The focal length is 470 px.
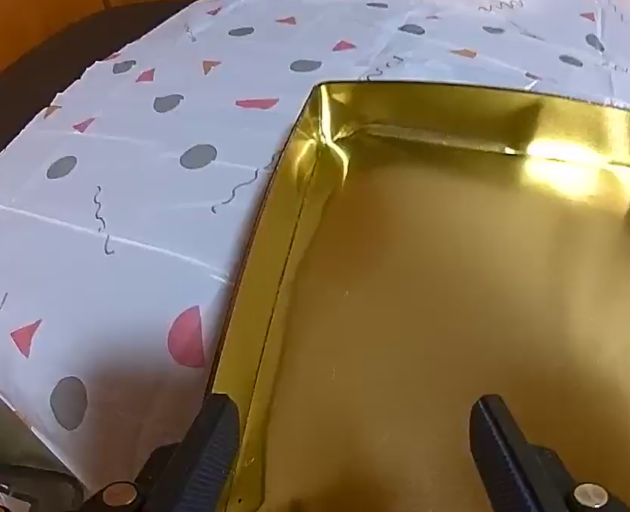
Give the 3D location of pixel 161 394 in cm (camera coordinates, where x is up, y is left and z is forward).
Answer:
(-6.9, 7.9, 22.3)

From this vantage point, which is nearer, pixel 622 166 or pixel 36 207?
pixel 622 166

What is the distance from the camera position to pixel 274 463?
0.192 meters

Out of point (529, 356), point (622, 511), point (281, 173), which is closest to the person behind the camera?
point (622, 511)

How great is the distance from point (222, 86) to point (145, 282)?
0.741 feet

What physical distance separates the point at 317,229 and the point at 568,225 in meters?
0.158

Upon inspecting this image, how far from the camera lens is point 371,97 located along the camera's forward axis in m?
0.308

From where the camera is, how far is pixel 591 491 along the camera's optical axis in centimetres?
6.7

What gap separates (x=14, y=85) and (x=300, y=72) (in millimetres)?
418

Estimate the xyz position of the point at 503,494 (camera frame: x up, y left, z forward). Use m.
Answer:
(-0.048, -0.037, 0.080)

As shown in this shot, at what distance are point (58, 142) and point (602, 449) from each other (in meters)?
0.478

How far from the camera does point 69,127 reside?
0.404 m

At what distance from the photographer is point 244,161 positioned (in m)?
0.335

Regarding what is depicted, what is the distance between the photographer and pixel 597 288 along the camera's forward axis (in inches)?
9.11

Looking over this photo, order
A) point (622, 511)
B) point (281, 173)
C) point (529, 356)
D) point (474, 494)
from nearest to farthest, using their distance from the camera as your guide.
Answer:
1. point (622, 511)
2. point (474, 494)
3. point (529, 356)
4. point (281, 173)

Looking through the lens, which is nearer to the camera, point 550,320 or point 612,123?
point 550,320

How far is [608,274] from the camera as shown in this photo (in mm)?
237

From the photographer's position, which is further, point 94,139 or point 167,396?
point 94,139

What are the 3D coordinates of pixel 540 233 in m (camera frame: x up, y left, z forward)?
(0.015, -0.136, 0.260)

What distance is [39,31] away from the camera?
648 millimetres

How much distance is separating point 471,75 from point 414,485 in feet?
1.137

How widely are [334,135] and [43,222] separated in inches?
9.11

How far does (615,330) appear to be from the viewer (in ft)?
0.699
